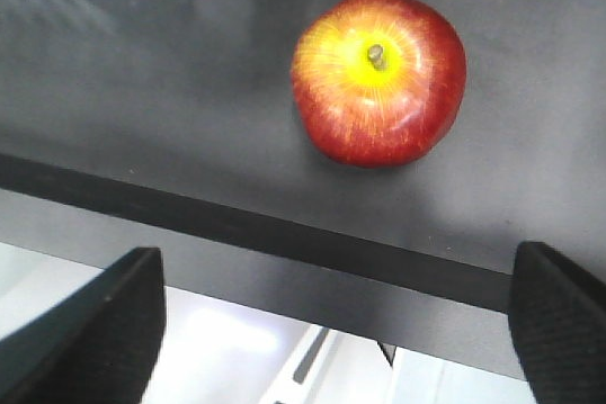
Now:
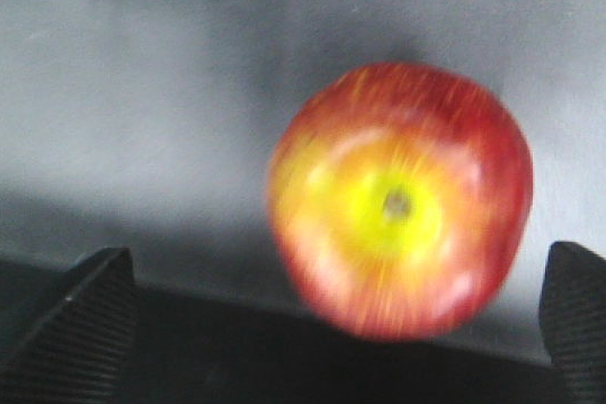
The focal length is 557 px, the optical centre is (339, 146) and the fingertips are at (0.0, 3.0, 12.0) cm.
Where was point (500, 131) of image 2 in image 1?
[441, 21]
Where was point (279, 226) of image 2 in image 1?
[300, 75]
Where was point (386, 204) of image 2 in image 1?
[368, 54]
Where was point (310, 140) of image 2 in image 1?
[324, 20]
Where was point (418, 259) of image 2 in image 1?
[387, 86]
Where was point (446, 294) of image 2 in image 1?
[404, 111]
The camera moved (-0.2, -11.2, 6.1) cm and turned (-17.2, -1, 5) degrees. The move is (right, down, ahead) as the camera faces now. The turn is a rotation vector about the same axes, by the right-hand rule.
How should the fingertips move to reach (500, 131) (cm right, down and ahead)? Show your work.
Same point in image 1: (441, 21)
Lens distortion: small
With the camera's turn undone = (441, 21) rotated by (17.2, 1, -5) degrees = (444, -185)
Shift in y = -185 - 131 = -316 px
Pixels from centre = -185 - 146 = -331 px
Depth = (focal length * move down - pixels from centre * move ahead) / shift = (557 * (-11.2) - (-331) * 6.1) / (-316) = (-6238.4 - (-2019.1)) / (-316) = -4219.3 / (-316) = 13.4 cm
Right of the camera = (x - centre x) * depth / focal length = (500 - 339) * 13.4 / 557 = 3.9 cm
Down from the camera = (y - centre y) * depth / focal length = (131 - 146) * 13.4 / 557 = -0.4 cm
From the fingertips = (right, down, depth) - fingertips = (3.9, -0.4, 13.4) - (0.0, 3.0, 12.0) = (3.9, -3.4, 1.4) cm
Is that point where the fingertips would close? no
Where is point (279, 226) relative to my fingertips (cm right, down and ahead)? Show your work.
Same point in image 1: (300, 75)
Lens distortion: small
With the camera's turn undone = (300, 75) rotated by (17.2, 1, -5) degrees = (292, -103)
Shift in y = -103 - 226 = -329 px
Pixels from centre = -103 - 146 = -249 px
Depth = (focal length * move down - pixels from centre * move ahead) / shift = (557 * (-11.2) - (-249) * 6.1) / (-329) = (-6238.4 - (-1518.9)) / (-329) = -4719.5 / (-329) = 14.3 cm
Right of the camera = (x - centre x) * depth / focal length = (279 - 339) * 14.3 / 557 = -1.5 cm
Down from the camera = (y - centre y) * depth / focal length = (226 - 146) * 14.3 / 557 = 2.1 cm
From the fingertips = (right, down, depth) - fingertips = (-1.5, 2.1, 14.3) - (0.0, 3.0, 12.0) = (-1.5, -0.9, 2.3) cm
Is that point where the fingertips would close? no
